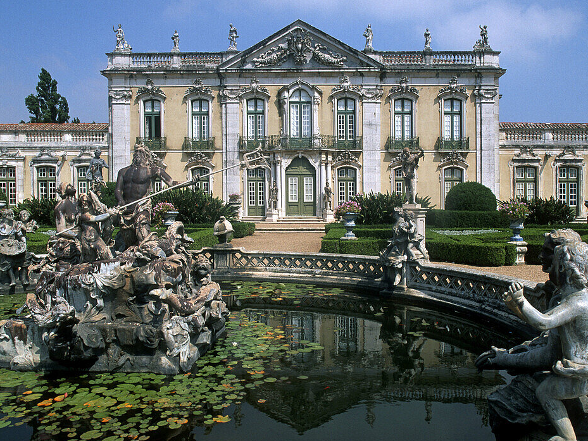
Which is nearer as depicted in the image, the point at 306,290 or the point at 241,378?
the point at 241,378

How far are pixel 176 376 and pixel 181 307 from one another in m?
0.73

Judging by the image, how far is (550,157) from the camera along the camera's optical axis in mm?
24348

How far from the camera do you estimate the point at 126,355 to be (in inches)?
198

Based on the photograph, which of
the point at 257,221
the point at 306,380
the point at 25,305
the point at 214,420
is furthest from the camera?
the point at 257,221

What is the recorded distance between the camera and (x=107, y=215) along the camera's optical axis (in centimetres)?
574

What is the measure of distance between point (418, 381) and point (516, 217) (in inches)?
373

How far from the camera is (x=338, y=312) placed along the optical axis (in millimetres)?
7254

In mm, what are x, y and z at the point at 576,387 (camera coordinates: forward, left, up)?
(2680, -1613, -953)

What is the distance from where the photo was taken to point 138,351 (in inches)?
199

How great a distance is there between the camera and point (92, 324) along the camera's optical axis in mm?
4973

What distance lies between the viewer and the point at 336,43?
24251 millimetres

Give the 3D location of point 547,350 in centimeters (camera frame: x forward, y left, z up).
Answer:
(303, -163, -84)

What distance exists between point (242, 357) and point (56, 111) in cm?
4053

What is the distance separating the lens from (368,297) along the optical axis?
8.17m

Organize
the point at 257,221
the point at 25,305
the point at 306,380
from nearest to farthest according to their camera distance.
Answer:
the point at 306,380 < the point at 25,305 < the point at 257,221

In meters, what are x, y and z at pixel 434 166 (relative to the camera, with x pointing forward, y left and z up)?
(24.85, -7.36, 2.85)

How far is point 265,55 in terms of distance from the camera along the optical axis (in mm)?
24651

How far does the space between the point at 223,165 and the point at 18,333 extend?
2070 centimetres

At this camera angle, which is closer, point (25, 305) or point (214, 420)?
point (214, 420)

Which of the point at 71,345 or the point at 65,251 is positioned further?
the point at 65,251

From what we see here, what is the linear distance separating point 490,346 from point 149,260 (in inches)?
157

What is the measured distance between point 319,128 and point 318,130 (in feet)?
0.40
